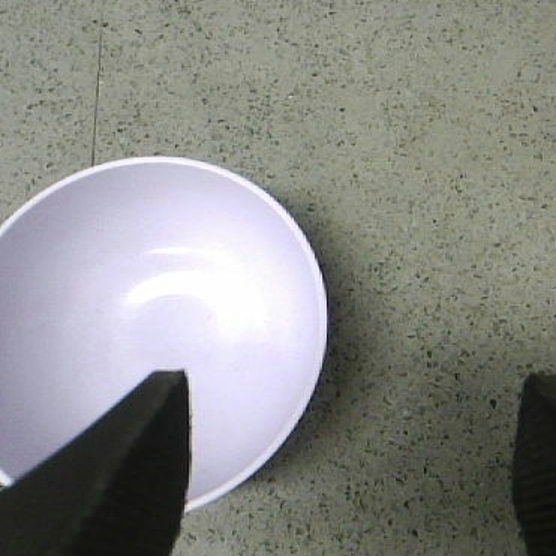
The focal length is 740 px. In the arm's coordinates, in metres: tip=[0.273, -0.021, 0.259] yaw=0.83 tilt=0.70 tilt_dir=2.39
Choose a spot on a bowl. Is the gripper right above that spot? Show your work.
Bowl: at (135, 304)
Where the gripper would land: (342, 468)
Offset right in the picture ≈ -0.088 m
Offset up in the picture ≈ 0.064 m
Picture right, in the arm's axes = (cos(yaw), sin(yaw)) = (cos(0.83), sin(0.83)) = (0.675, 0.738)
Picture up, in the arm's axes = (-sin(yaw), cos(yaw)) = (-0.738, 0.675)
Move = offset right * picture right + offset up * picture up = -0.088 * (0.675, 0.738) + 0.064 * (-0.738, 0.675) = (-0.107, -0.022) m
Target = tip + move = (0.273, -0.021) + (-0.107, -0.022) = (0.166, -0.043) m
Distance to move = sqrt((-0.107)^2 + (-0.022)^2) = 0.109 m
Lined up (within 0.02 m)? 0.109 >= 0.02, so no
